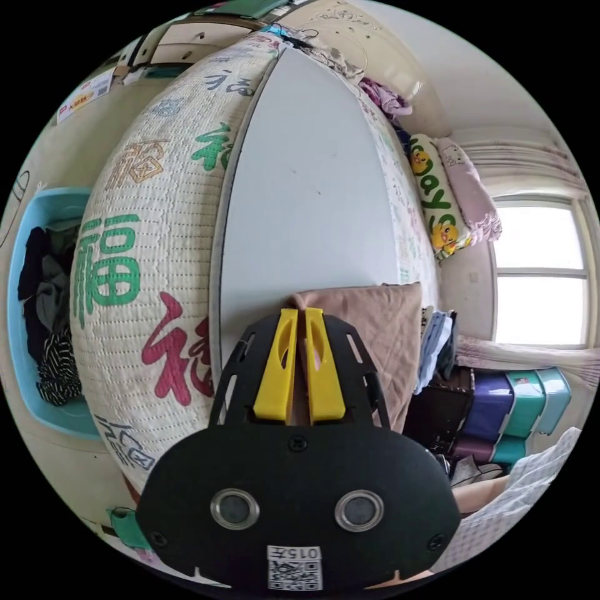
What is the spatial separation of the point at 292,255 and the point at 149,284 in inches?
6.93

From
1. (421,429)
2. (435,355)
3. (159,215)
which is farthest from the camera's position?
(421,429)

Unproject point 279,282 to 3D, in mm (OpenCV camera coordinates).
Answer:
(-30, -31, 219)

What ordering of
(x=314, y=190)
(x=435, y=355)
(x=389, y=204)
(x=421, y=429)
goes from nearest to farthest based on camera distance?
1. (x=314, y=190)
2. (x=389, y=204)
3. (x=435, y=355)
4. (x=421, y=429)

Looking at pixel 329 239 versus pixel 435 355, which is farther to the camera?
pixel 435 355

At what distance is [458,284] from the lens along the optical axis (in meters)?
1.388

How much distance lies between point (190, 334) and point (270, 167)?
0.812 ft

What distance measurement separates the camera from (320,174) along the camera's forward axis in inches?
10.76

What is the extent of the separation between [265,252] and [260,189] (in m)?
0.090

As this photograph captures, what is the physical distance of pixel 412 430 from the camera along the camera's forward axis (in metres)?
1.043

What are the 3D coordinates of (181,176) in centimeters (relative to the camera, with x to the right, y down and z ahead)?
(-14.7, -15.8, 14.6)

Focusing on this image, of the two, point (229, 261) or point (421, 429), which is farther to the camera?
point (421, 429)

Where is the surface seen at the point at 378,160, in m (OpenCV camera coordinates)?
(0.296, -0.569, 0.504)

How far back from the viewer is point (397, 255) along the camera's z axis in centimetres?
50.6

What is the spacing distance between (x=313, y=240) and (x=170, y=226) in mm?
196

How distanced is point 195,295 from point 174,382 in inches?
3.81

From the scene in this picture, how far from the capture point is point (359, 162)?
390 millimetres

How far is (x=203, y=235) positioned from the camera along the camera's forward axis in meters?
0.170

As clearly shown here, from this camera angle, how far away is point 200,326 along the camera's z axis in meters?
0.169

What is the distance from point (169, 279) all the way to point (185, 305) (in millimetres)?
33

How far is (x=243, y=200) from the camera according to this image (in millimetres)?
185

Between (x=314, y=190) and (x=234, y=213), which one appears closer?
(x=234, y=213)

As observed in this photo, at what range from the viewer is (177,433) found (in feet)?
0.449
